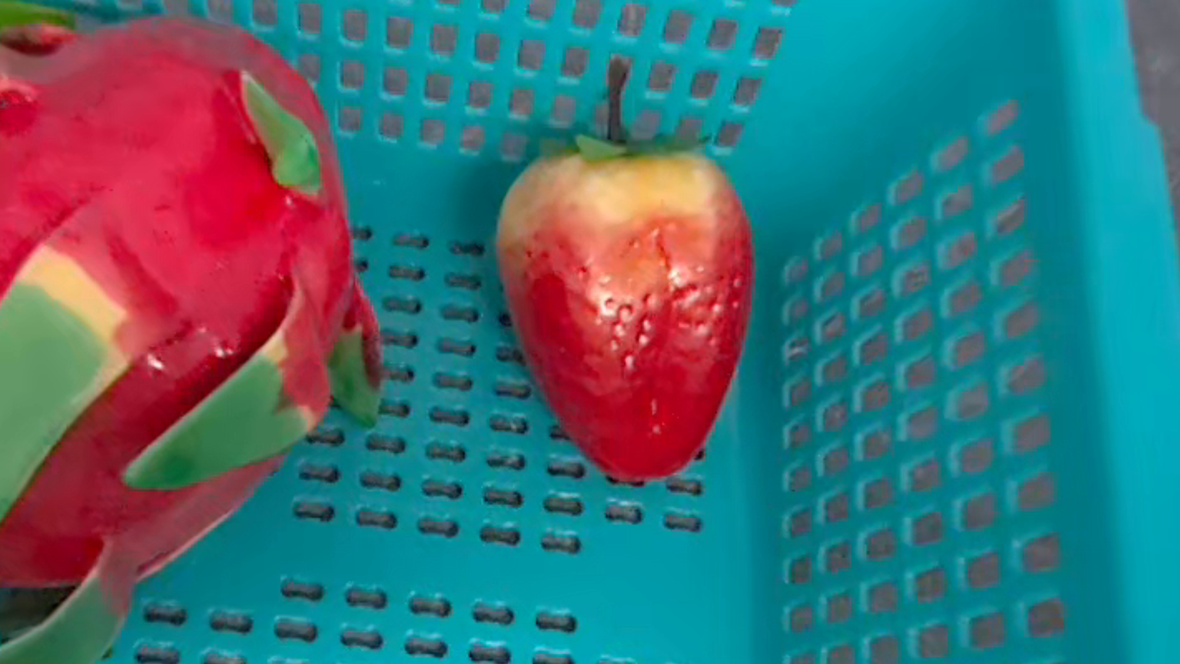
(1) If a pan meant to centre the pink dragon fruit at pixel [102, 324] went the right way but far too far, which edge of the view would the pink dragon fruit at pixel [102, 324] drift toward, left or right?
Solution: right
(2) Imagine looking back at the camera from the far side of the scene. Would the strawberry at pixel [623, 228] be on your right or left compared to the pink dragon fruit at pixel [102, 324]?
Solution: left
